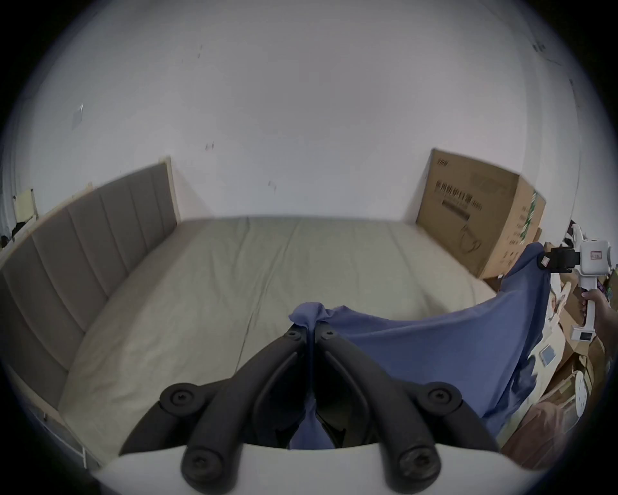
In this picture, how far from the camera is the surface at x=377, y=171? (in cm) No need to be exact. ~91 cm.
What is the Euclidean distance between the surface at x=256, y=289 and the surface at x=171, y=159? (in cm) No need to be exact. ~90 cm.
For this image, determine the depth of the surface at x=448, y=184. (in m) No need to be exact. ~0.77 m.
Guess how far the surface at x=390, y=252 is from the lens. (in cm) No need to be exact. ~72 cm.
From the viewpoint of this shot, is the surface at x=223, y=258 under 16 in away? No.
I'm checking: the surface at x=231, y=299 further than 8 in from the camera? Yes.
